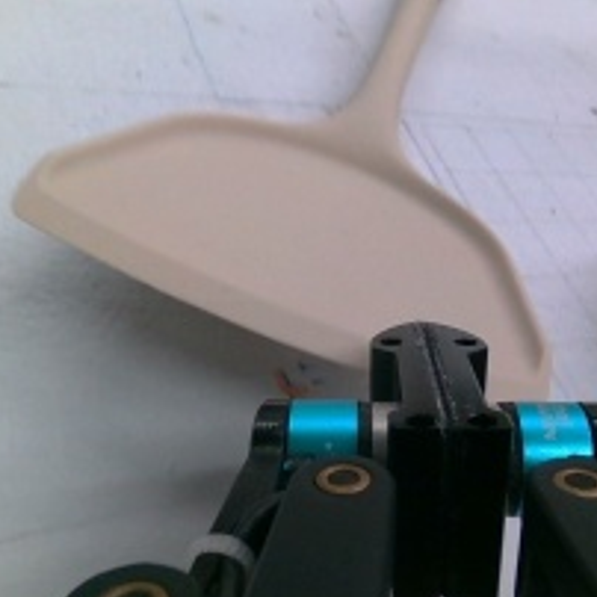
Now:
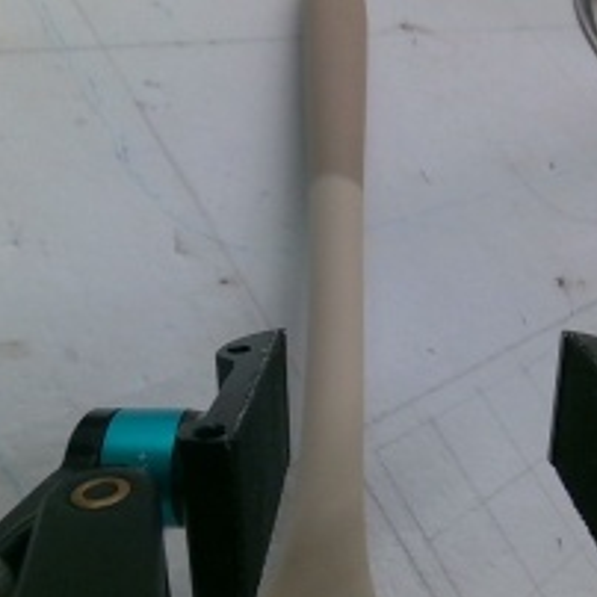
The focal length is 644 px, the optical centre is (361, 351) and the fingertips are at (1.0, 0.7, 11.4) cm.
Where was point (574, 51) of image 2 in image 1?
out of view
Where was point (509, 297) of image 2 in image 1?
[548, 104]
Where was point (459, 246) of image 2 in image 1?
[513, 71]
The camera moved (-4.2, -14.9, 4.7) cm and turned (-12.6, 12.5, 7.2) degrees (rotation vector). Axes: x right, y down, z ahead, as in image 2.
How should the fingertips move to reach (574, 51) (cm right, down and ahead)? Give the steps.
Same point in image 1: out of view, so can't triangulate
Depth by eye ≈ 30.3 cm
Right of the camera = (x - centre x) × depth / focal length = (574 - 361) × 30.3 / 644 = 10.0 cm
Down from the camera = (y - centre y) × depth / focal length = (51 - 351) × 30.3 / 644 = -14.1 cm
Offset = (right, down, depth) - fingertips = (10.0, -14.1, 30.3) - (1.0, 0.7, 11.4) = (9.0, -14.8, 18.9) cm
Is that point where the fingertips would close? no
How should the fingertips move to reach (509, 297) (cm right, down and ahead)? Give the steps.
Same point in image 1: (548, 104)
Lens distortion: small
Without the rotation = (548, 104) rotated by (12.6, -12.5, -7.2) degrees = (372, -79)
Disparity in y = -79 - 297 = -376 px
Pixels from centre = -79 - 351 = -430 px
Depth = (focal length × move down - pixels from centre × move ahead) / disparity = (644 × (-14.9) - (-430) × 4.7) / (-376) = (-9595.6 - (-2021)) / (-376) = -7574.6 / (-376) = 20.1 cm
Right of the camera = (x - centre x) × depth / focal length = (509 - 361) × 20.1 / 644 = 4.6 cm
Down from the camera = (y - centre y) × depth / focal length = (297 - 351) × 20.1 / 644 = -1.7 cm
Offset = (right, down, depth) - fingertips = (4.6, -1.7, 20.1) - (1.0, 0.7, 11.4) = (3.6, -2.4, 8.7) cm
Is that point where the fingertips would close? no
